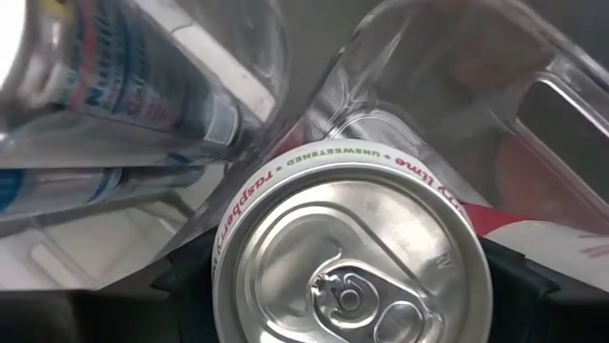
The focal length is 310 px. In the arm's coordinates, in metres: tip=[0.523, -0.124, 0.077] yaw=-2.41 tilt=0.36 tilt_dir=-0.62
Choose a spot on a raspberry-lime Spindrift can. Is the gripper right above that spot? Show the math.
Raspberry-lime Spindrift can: at (347, 252)
Spot straight below the gripper: (334, 226)
Offset right in the image ≈ 0.003 m
Offset up in the image ≈ 0.003 m
Image right, in the arm's axes = (cos(yaw), sin(yaw)) = (cos(-2.41), sin(-2.41)) = (-0.744, -0.668)
Image up, in the arm's axes = (-sin(yaw), cos(yaw)) = (0.668, -0.744)
Move = offset right × image right + offset up × image up = 0.003 × (-0.744, -0.668) + 0.003 × (0.668, -0.744) = (0.000, -0.004) m
Target = tip + move = (0.523, -0.124) + (0.000, -0.004) = (0.523, -0.128) m
Length of the move = √(0.000² + (-0.004)²) = 0.004 m
Lined up (within 0.02 m)? 0.004 < 0.02, so yes
